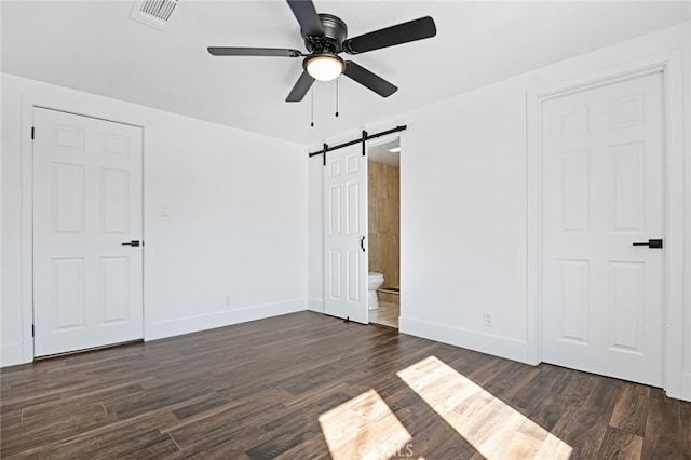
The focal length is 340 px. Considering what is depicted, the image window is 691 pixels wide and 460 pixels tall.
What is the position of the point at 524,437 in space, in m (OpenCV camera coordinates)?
(0.94, 1.10, 1.80)

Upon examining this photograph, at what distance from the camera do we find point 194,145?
4.00 m

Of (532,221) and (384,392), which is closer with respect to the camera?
(384,392)

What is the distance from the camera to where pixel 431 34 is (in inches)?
72.7

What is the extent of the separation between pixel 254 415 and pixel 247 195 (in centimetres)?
298

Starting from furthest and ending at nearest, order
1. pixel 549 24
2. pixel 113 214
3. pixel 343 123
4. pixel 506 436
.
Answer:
pixel 343 123 → pixel 113 214 → pixel 549 24 → pixel 506 436

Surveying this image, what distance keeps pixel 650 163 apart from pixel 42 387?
467cm

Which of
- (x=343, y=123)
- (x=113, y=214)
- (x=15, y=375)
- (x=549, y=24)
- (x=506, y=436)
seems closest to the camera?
(x=506, y=436)

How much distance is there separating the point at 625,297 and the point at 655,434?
3.30ft

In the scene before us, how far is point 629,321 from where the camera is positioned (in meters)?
2.50

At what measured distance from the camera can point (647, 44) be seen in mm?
2396

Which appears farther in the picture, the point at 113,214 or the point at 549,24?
the point at 113,214

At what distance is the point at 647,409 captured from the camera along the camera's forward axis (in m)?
2.08

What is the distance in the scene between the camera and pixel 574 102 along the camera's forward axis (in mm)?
2771

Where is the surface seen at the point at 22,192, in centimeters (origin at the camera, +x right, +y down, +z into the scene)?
(-284, -33, 300)

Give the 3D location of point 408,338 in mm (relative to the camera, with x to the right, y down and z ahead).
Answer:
(666, 1144, 3605)

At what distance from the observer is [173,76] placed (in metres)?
2.93

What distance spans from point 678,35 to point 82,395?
4719mm

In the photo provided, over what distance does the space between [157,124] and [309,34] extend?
8.44 ft

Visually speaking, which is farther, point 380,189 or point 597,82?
point 380,189

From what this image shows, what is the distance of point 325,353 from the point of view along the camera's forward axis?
3.15 m

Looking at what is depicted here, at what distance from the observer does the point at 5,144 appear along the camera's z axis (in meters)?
2.94

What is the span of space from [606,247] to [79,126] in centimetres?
476
